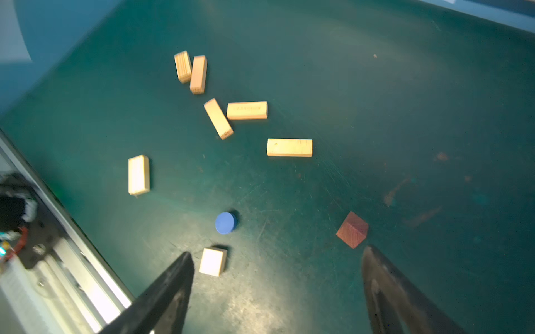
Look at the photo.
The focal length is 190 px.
1. If the tan cube at (x=213, y=262) is towed to the right on screen, is it being pulled toward the dark reddish-brown cube at (x=352, y=229)?
yes
2. Would pushing the dark reddish-brown cube at (x=352, y=229) to the left, as seen from the camera, move it toward the tan cube at (x=213, y=262)?
yes
